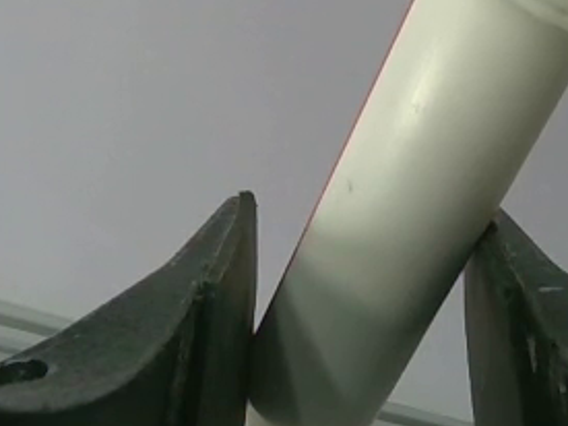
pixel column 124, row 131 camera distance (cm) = 53.7
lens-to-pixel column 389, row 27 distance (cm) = 47.1
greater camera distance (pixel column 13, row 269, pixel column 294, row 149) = pixel column 13, row 269
